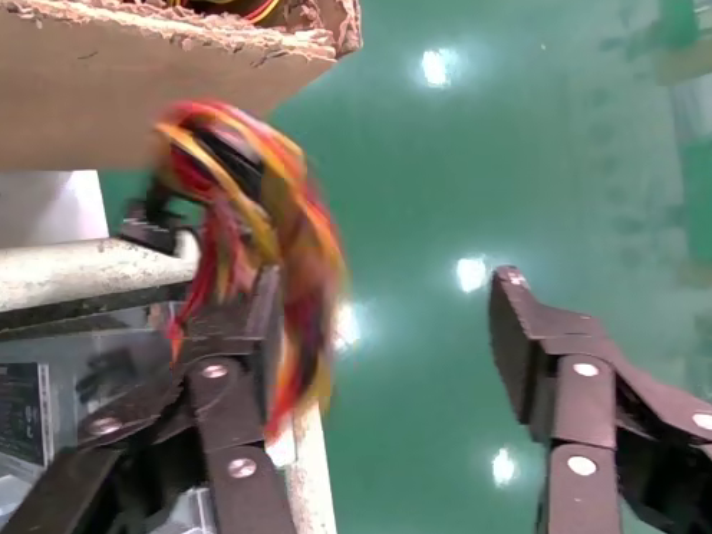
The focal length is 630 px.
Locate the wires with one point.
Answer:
(257,233)

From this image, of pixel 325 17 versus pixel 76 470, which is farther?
pixel 325 17

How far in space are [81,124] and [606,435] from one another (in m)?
0.248

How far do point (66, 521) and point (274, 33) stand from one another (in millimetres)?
219

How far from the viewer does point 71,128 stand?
269 mm

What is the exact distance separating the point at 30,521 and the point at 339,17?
260 mm

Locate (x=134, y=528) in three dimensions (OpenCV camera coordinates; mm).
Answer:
(-36, 42, 99)

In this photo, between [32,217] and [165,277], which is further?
[32,217]

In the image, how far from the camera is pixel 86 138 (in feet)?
0.936

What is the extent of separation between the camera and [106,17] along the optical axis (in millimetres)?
200

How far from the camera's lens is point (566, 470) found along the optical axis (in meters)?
0.090

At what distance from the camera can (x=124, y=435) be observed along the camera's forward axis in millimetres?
100

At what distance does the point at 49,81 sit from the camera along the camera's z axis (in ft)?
0.735

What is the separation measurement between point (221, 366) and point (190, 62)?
0.535ft

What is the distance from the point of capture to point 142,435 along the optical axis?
0.102 m

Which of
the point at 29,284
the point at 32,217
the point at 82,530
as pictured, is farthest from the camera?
the point at 32,217

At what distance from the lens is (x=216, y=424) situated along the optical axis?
10.1 cm

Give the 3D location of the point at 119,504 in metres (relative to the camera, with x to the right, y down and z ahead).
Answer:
(-0.036, 0.037, 0.095)
